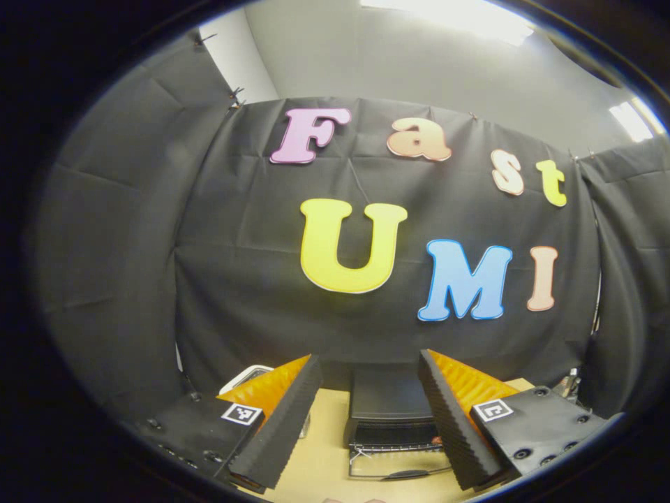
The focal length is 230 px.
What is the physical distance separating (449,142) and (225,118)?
1051 mm

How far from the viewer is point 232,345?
2.385 feet

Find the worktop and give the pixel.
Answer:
[326, 448]

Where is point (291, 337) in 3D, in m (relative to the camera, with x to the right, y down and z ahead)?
(-0.157, 0.330, 0.702)

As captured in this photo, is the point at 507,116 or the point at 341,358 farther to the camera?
the point at 507,116

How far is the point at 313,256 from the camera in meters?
0.723

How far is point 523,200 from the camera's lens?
66.8 cm

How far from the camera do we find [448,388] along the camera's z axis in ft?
0.277

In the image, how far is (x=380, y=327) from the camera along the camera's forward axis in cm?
68.7

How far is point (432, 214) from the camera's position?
27.84 inches

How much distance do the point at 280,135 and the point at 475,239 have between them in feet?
2.940

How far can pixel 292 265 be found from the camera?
0.729m

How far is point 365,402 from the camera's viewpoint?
0.399 meters

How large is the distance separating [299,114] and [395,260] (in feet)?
2.695

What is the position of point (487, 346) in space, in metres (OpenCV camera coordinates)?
(0.566, 0.416, 0.629)

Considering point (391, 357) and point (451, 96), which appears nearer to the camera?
point (391, 357)

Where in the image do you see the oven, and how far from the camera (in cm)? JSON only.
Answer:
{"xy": [390, 412], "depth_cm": 35.0}

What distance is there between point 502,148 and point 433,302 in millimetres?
842
